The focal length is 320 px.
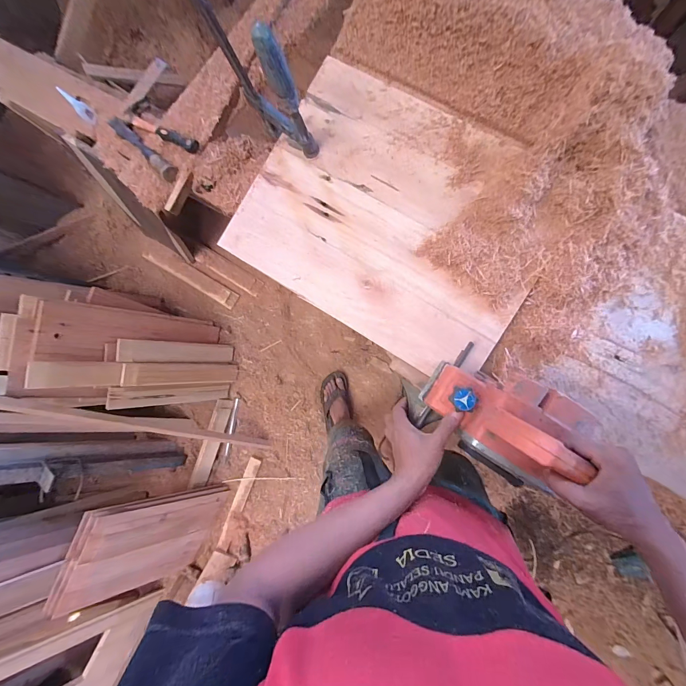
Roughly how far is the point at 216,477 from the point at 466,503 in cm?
136.3

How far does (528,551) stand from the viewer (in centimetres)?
137.0

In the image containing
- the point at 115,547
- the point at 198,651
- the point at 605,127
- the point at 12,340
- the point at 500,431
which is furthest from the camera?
the point at 115,547

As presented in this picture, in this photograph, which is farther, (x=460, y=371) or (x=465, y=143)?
(x=465, y=143)

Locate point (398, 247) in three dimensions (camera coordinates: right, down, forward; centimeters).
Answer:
(9.7, -16.6, 56.5)

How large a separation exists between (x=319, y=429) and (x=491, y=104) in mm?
1287

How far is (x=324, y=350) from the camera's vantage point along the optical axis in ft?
4.966

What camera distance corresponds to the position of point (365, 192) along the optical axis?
581 mm

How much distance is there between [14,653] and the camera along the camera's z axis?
4.299 feet

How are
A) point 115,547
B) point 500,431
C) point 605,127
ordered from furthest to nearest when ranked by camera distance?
1. point 115,547
2. point 605,127
3. point 500,431

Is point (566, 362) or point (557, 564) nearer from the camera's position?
point (566, 362)

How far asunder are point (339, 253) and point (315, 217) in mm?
82

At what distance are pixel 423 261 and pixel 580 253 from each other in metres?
0.238

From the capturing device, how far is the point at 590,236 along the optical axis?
508 millimetres

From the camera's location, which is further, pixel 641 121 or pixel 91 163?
pixel 91 163

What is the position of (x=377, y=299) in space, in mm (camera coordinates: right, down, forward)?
(59, -75, 564)

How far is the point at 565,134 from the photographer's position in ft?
1.626

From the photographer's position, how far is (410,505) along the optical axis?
1.457ft

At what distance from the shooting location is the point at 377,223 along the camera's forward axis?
0.576 meters

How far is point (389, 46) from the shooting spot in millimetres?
594

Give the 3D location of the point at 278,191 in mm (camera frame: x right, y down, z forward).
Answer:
(-120, -283, 605)

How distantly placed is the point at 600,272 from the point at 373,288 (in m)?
0.365

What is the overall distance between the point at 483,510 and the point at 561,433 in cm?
21.1
